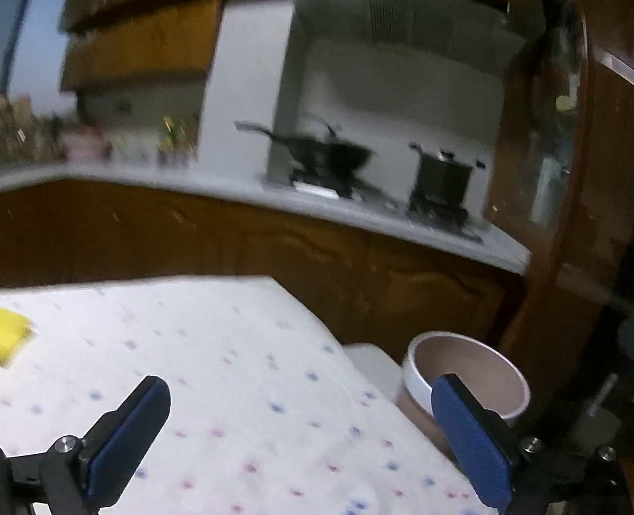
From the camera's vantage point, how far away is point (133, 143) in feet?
5.12

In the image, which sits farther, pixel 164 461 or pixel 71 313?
pixel 71 313

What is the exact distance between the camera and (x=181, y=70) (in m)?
1.17

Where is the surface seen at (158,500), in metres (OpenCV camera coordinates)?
(-0.127, 0.194, 0.178)

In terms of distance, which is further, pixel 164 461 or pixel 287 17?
pixel 287 17

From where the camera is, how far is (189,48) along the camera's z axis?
43.94 inches

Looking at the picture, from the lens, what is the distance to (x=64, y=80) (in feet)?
4.29

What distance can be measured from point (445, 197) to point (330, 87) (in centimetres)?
72.9

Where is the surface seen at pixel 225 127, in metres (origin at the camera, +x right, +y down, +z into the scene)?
(-0.373, -0.554, 1.225)

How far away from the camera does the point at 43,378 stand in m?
0.25

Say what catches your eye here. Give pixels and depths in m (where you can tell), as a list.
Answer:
- kitchen counter [210, 189]: 0.969 m
- pot [443, 181]: 1.040 m
- white bin [469, 376]
- spotted tablecloth [262, 464]: 0.243 m
- dark wooden cabinet [588, 205]
- wok [329, 156]: 1.093 m

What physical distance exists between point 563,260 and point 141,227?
1383 millimetres

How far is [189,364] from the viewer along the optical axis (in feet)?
1.15

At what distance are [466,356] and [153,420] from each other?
53.4 centimetres

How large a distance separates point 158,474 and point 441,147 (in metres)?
1.45

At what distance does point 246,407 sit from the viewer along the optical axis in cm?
30.8

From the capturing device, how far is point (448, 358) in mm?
507

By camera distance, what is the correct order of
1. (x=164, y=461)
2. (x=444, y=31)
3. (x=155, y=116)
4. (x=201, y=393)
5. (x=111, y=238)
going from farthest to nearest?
(x=155, y=116) > (x=111, y=238) > (x=444, y=31) > (x=201, y=393) > (x=164, y=461)
